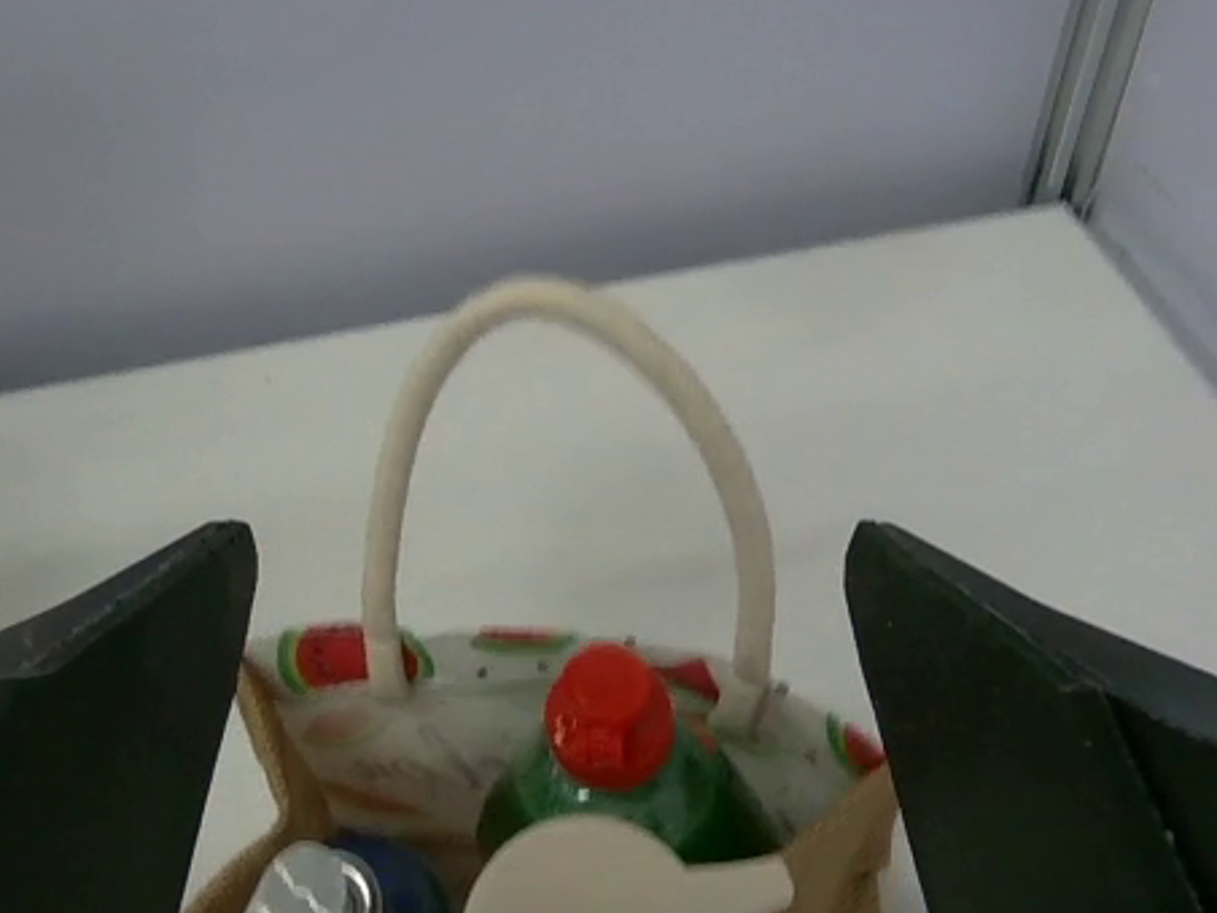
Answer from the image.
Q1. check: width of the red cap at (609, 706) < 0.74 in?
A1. No.

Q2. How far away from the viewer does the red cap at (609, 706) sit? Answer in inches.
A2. Its depth is about 9.4 in.

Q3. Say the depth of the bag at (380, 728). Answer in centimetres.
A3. Approximately 32.3 cm.

